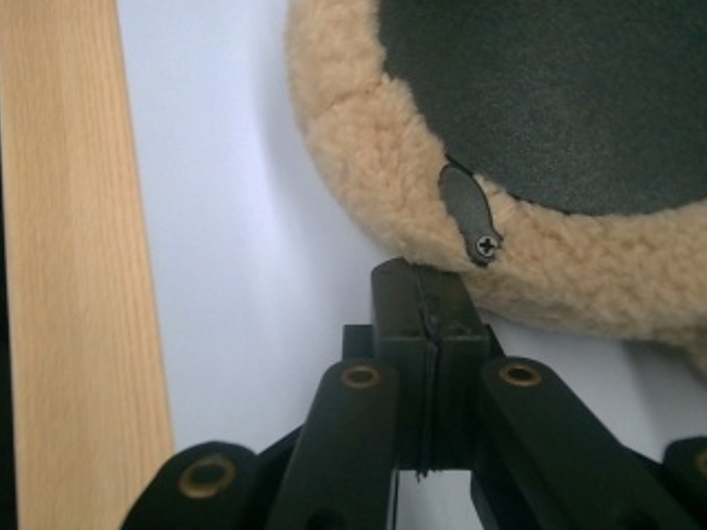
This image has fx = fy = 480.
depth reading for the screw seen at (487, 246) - 9.7 cm
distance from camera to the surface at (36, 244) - 15.0 cm
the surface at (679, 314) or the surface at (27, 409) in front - the surface at (679, 314)
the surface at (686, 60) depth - 11.5 cm
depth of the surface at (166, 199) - 12.8 cm
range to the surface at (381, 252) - 10.8 cm
